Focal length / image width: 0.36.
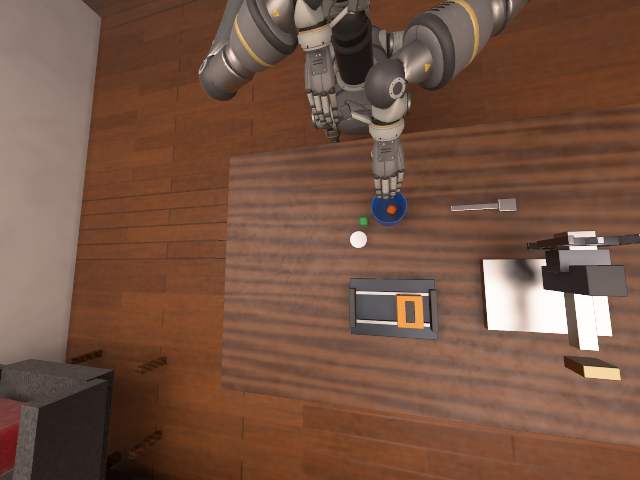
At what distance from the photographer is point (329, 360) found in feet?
2.740

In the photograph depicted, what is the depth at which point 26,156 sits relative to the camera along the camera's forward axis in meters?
2.035

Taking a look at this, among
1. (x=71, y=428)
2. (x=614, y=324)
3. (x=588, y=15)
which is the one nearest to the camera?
(x=614, y=324)

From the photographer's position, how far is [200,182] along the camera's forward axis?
2.067m

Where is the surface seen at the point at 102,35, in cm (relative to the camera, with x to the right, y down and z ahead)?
(-224.9, -211.4, 258.2)

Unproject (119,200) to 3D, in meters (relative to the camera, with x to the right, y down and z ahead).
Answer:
(-1.828, -0.360, 2.277)

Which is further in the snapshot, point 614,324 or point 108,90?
point 108,90

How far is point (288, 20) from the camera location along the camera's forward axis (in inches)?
17.96

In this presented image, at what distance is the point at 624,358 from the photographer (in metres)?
0.645

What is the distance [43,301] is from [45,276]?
0.209 metres

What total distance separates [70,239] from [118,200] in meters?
0.583

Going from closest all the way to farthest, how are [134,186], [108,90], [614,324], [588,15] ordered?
1. [614,324]
2. [588,15]
3. [134,186]
4. [108,90]

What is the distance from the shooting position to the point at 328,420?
1609 millimetres

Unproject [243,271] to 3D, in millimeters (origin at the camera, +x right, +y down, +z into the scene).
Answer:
(-292, 120, 952)

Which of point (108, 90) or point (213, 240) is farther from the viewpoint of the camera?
point (108, 90)

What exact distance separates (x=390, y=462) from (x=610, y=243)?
1655 mm

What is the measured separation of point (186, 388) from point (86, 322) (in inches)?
46.47

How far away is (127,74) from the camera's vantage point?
2425 mm

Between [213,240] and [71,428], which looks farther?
[213,240]

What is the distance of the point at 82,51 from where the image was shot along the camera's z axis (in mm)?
2440

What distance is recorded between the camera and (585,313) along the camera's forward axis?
53.8 centimetres

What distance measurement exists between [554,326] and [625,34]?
1.938 meters

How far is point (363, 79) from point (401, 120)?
2.782ft
